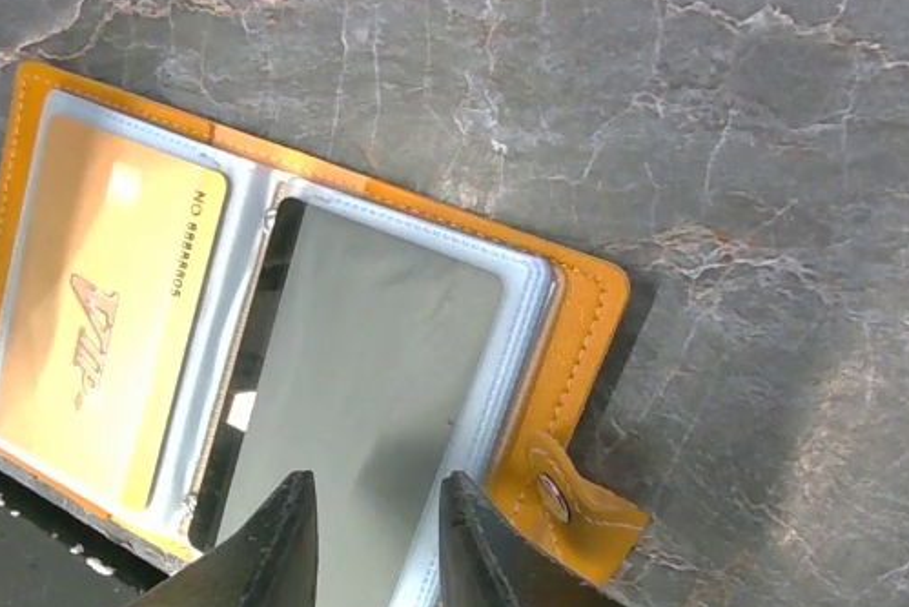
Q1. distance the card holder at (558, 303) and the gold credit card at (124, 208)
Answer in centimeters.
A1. 10.3 cm.

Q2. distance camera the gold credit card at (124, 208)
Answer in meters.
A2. 0.184 m.

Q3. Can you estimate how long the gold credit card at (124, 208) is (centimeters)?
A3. 8.7 cm.

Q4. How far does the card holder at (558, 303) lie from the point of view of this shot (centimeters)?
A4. 15.0 cm.

